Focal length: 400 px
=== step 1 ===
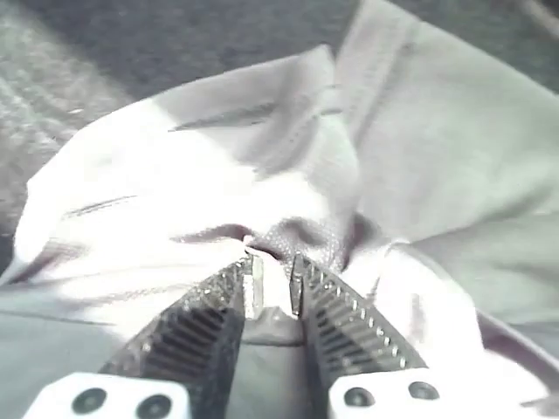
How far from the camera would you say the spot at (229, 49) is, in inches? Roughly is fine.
~5in
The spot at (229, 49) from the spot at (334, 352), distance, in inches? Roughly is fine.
~4in
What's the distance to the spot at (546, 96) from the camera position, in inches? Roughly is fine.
~5in
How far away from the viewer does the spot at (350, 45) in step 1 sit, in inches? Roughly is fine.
~5in
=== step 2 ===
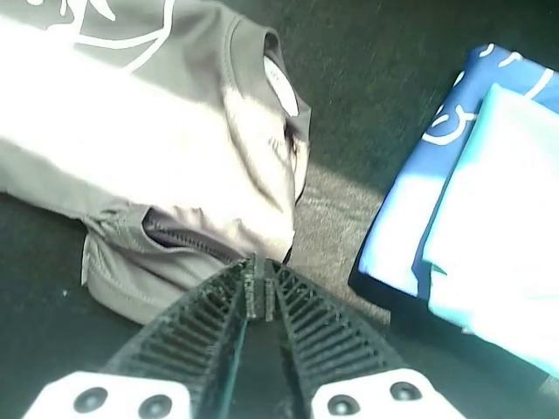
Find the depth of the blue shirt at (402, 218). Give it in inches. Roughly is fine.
~10in
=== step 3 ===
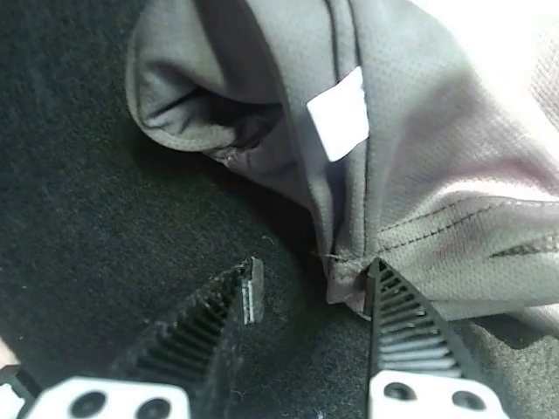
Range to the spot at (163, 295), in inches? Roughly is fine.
~6in
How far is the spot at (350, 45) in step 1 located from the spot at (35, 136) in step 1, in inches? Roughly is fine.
~4in
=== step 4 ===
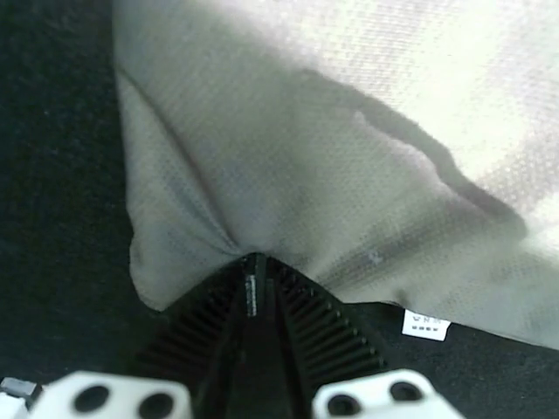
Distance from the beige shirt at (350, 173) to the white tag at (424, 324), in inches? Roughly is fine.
~3in
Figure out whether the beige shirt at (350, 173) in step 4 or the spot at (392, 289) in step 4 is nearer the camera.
the beige shirt at (350, 173) in step 4
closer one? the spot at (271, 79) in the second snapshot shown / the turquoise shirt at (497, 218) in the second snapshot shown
the turquoise shirt at (497, 218) in the second snapshot shown
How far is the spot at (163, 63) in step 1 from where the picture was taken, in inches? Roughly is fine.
~5in
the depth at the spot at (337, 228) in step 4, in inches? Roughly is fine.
~5in
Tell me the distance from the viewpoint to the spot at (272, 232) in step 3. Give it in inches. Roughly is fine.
~6in
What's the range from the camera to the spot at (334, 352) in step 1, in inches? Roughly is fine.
~4in
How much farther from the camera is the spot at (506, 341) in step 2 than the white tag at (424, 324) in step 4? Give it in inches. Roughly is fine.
3in
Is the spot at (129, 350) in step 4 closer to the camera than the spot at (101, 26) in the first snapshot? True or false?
true
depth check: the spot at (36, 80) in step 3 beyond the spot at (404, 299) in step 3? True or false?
true
